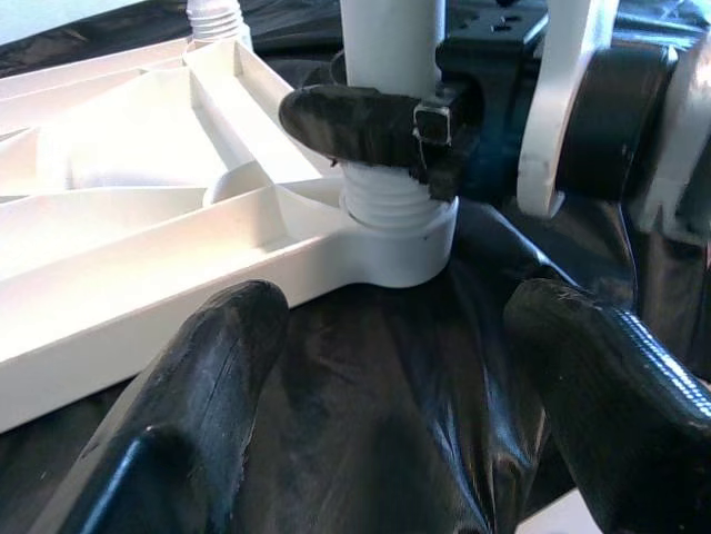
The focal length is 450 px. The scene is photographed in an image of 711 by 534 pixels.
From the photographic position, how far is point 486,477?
15.1 cm

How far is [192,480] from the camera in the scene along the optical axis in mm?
60

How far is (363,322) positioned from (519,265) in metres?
0.077

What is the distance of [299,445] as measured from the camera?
0.164 meters

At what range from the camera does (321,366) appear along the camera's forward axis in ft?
0.606

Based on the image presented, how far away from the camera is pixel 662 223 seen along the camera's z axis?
0.128 m

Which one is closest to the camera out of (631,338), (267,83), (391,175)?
(631,338)

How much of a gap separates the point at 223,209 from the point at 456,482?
0.139m

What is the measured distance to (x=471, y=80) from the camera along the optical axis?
13.4 cm

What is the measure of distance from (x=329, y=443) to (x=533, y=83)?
13.4 centimetres

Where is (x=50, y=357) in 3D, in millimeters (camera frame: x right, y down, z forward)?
(-104, 31, 152)

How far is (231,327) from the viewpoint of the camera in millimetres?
76

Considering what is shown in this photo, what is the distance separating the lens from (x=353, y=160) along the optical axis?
15.7 centimetres

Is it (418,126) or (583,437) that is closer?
(583,437)

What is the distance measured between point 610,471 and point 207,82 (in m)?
0.335

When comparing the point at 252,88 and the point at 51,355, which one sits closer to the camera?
the point at 51,355

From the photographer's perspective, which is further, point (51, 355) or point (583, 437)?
point (51, 355)

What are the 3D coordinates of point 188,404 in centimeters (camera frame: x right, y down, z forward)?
(-2.3, 1.8, 6.0)

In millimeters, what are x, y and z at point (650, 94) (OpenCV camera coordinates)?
(72, -43, 112)

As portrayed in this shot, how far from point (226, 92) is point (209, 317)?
27.8 centimetres

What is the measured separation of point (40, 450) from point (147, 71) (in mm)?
267

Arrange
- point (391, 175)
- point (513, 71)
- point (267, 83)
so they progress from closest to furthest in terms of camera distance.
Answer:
point (513, 71), point (391, 175), point (267, 83)

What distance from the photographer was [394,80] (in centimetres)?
14.5
